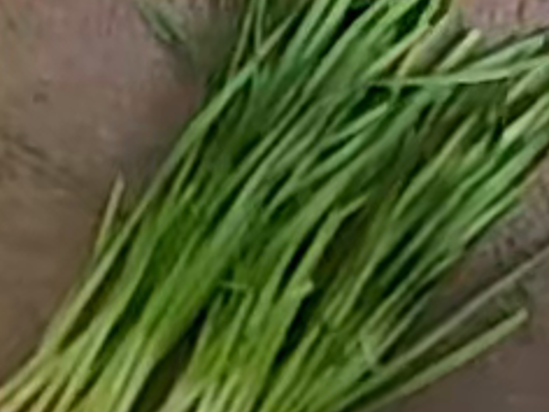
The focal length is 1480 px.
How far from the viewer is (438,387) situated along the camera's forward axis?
0.796m

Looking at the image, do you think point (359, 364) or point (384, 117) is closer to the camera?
point (359, 364)

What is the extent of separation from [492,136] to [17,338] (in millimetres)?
304

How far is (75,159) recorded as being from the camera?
857mm

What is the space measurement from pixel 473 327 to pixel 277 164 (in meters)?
0.139

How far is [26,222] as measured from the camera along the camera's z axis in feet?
2.704

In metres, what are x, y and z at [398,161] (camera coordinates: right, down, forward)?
(0.071, -0.026, 0.862)

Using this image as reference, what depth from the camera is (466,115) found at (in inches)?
35.13

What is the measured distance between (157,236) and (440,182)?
0.549 ft

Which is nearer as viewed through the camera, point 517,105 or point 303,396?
point 303,396

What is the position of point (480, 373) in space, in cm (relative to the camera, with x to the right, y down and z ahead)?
(11.0, 8.9, 80.4)

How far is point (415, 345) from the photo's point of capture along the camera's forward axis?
80.4 cm

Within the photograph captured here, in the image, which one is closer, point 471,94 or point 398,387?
point 398,387

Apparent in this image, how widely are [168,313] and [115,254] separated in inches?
2.39

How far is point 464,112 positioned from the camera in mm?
892

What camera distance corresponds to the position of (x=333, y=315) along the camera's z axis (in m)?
0.799

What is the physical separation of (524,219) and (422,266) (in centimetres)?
7.9

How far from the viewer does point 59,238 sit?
83.1 centimetres

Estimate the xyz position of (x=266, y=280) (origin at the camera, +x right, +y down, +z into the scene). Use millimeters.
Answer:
(-5, 40, 795)

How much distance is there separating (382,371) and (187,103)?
0.672 ft

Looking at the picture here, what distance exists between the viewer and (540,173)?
884 mm
